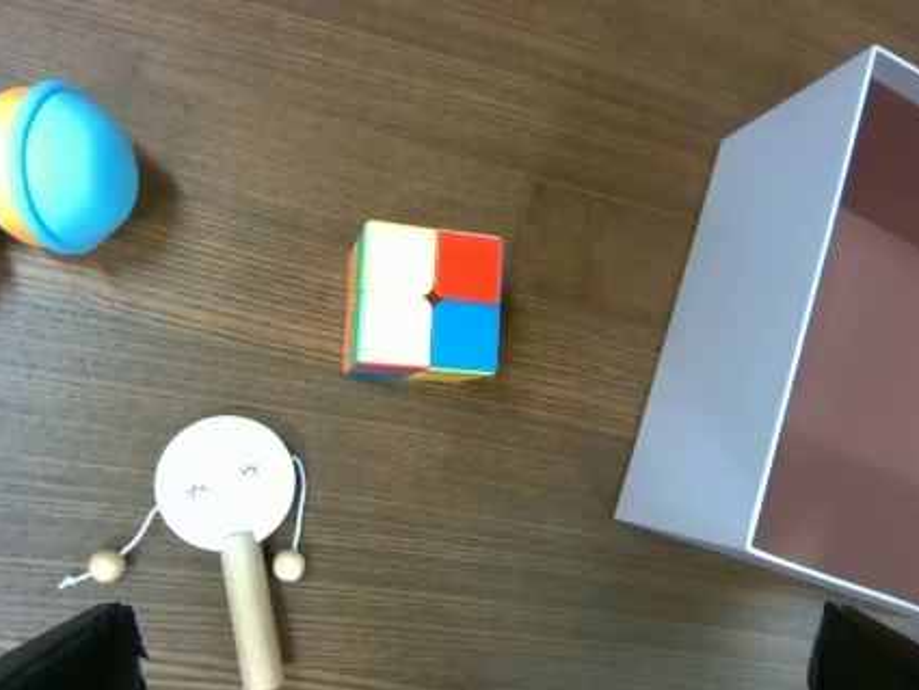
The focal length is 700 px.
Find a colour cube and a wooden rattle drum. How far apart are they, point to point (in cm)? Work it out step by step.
Colour cube: at (422, 271), depth ≈ 24.5 cm
Wooden rattle drum: at (225, 472), depth ≈ 26.1 cm
Difference in the image plane ≈ 10.4 cm
Depth difference = 26.1 - 24.5 = 1.6 cm
Total distance = √(difference in the image plane² + depth difference²) = √(10.4² + 1.6²) = 10.5 cm
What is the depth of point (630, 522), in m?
0.302
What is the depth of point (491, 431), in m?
0.302
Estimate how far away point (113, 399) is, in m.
0.261
